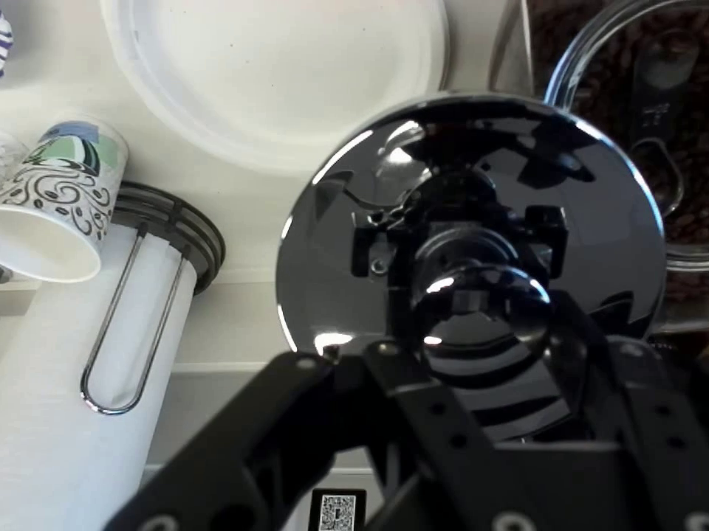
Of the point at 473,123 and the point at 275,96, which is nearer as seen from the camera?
the point at 473,123

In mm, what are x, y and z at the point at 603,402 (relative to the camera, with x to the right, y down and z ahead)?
(54, 29, 114)

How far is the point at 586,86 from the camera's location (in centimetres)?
24.6

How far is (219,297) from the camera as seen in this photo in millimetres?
625

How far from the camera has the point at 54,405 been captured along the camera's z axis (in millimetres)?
393

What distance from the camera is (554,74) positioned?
0.24m

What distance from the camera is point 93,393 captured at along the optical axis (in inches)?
15.91

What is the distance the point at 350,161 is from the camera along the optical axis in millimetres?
186

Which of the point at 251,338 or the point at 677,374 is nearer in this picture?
the point at 677,374

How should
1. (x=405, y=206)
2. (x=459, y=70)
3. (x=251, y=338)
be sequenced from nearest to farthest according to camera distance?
1. (x=405, y=206)
2. (x=459, y=70)
3. (x=251, y=338)

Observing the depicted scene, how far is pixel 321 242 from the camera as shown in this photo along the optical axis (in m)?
0.20

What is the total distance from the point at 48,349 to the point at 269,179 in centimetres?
22.0

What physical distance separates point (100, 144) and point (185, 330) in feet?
0.79

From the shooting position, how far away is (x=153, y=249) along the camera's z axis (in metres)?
0.49

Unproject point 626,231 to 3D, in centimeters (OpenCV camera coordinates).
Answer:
(9.4, -1.2, 18.3)

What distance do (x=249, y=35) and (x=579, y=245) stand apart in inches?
11.07

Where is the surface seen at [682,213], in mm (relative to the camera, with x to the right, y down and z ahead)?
(165, -26, 266)

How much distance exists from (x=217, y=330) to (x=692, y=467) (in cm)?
56.3

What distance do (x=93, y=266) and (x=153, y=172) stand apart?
0.11 metres

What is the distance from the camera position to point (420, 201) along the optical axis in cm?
18.5

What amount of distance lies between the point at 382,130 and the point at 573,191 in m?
0.07

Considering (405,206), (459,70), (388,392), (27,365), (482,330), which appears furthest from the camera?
(27,365)

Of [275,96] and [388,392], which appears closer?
[388,392]
